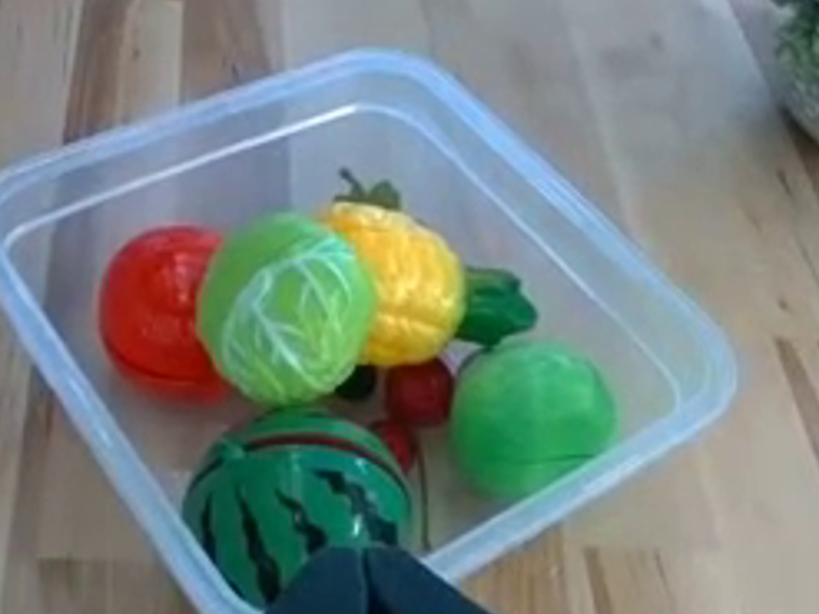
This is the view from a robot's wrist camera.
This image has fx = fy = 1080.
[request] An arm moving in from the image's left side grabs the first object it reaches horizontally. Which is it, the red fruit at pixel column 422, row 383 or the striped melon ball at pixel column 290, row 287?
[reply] the striped melon ball
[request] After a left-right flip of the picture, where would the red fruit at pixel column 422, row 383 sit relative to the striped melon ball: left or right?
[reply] left
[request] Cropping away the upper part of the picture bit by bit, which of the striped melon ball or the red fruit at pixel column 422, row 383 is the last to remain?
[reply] the red fruit
